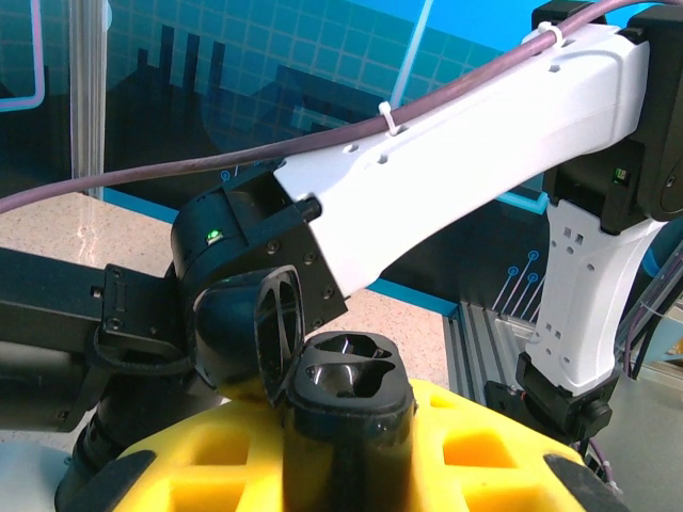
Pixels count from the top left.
Which of pixel (482, 374) and the case near (347, 400) is at the greater distance from the camera?

pixel (482, 374)

what depth is pixel (215, 318) at

6.6 cm

How do pixel (676, 190) and pixel (192, 376) compare, which is closer to the camera?

pixel (192, 376)

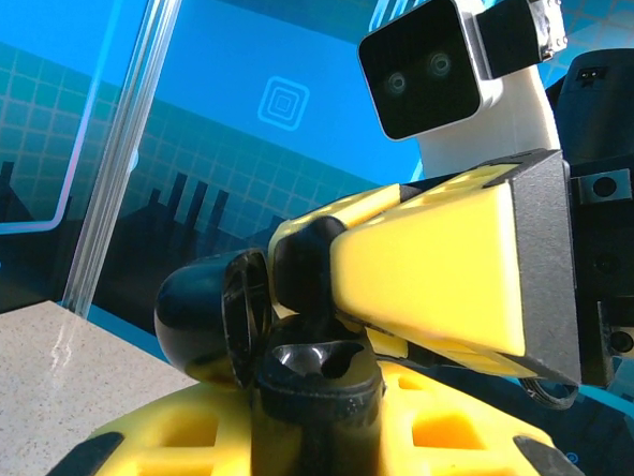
Which of pixel (444, 227) and the round glossy black charging case near (194, 321) is at the greater distance from the camera?

pixel (444, 227)

what depth is pixel (295, 311) at

9.4 cm

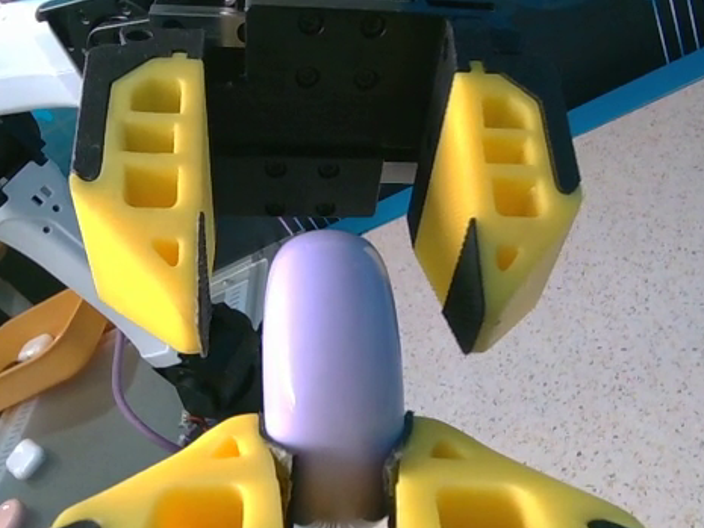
Which of pixel (109, 301) and the charging case near (333, 338) is at the greater distance from the camera?

pixel (109, 301)

what depth is pixel (241, 424) at

8.7 cm

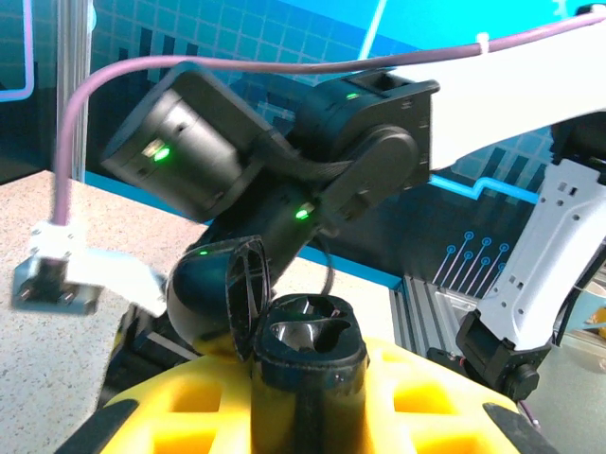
Which of the open black charging case near (308, 355) and pixel (26, 188) is at the greater distance from the camera?

pixel (26, 188)

what depth is pixel (260, 159) at

19.4 cm

